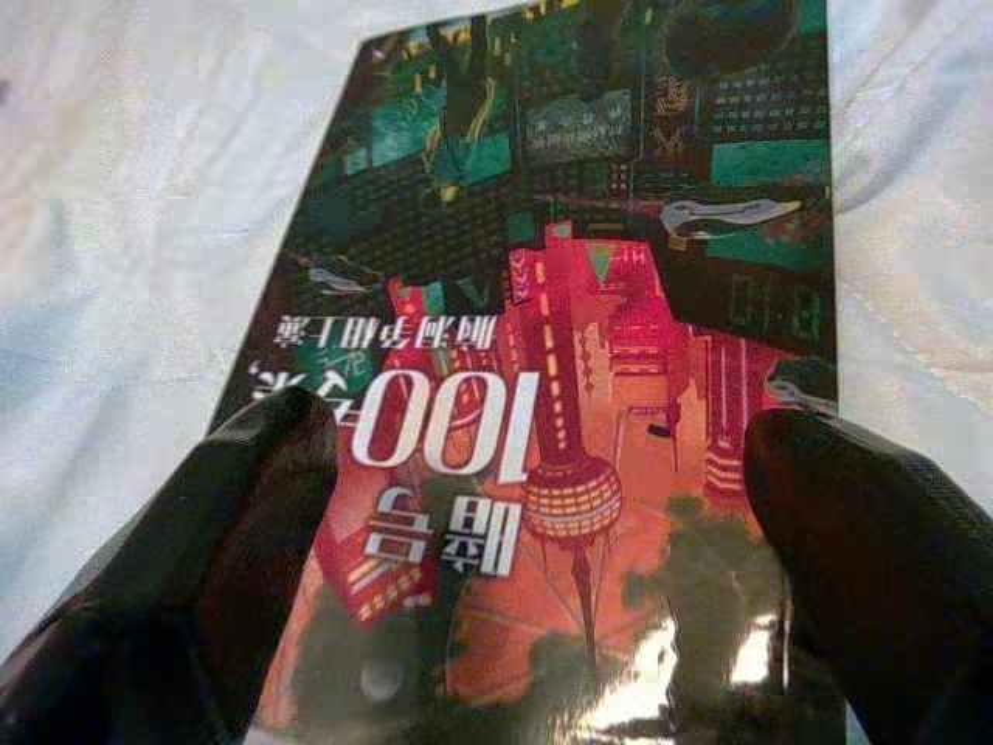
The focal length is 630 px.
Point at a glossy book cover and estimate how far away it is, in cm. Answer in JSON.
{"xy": [553, 270], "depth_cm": 14.3}
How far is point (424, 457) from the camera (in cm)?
13.2
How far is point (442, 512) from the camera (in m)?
0.125
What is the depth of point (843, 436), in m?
0.082
